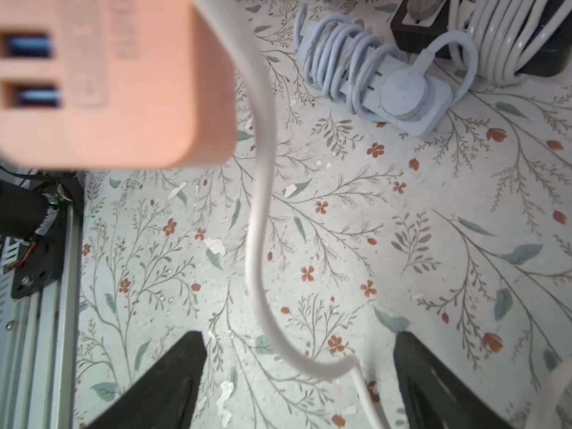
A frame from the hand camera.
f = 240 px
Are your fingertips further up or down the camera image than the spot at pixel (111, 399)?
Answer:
Up.
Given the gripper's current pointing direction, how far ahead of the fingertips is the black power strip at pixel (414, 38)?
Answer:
Approximately 24.5 centimeters.
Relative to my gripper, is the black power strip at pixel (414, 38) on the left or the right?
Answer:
right
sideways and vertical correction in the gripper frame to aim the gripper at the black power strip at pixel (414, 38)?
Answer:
Right by 12.2 centimeters / up by 12.7 centimeters.
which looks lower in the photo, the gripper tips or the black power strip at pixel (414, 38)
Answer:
The gripper tips.
